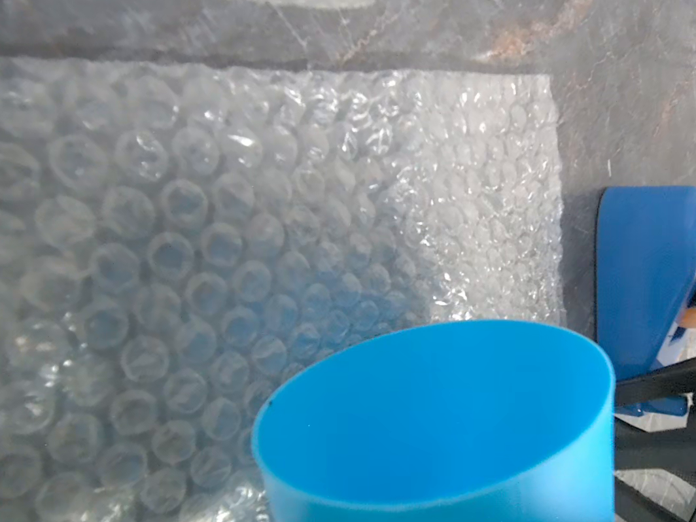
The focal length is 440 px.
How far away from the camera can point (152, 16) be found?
110mm

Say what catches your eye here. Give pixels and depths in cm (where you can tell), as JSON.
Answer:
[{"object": "tape dispenser", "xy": [647, 272], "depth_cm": 19.1}, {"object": "blue goblet", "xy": [437, 429]}]

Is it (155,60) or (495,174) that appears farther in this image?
(495,174)

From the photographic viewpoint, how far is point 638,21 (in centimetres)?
23.3

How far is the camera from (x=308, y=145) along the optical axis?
0.421ft

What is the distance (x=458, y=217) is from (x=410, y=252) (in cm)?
2.6

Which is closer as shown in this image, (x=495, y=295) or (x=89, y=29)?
(x=89, y=29)

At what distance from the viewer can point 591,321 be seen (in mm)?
213

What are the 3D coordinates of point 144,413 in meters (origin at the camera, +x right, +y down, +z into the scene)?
(-0.044, 0.032, 0.108)

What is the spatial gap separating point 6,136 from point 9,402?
0.05 metres

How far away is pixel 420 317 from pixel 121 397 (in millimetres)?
86

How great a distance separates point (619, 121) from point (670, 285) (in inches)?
3.67

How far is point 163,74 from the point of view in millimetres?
111

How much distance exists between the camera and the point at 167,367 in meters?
0.11

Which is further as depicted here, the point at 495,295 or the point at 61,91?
the point at 495,295

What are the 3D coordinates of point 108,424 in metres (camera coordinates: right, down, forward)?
(-0.049, 0.033, 0.105)

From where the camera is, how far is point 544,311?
0.622ft

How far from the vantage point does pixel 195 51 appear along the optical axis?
0.11 metres
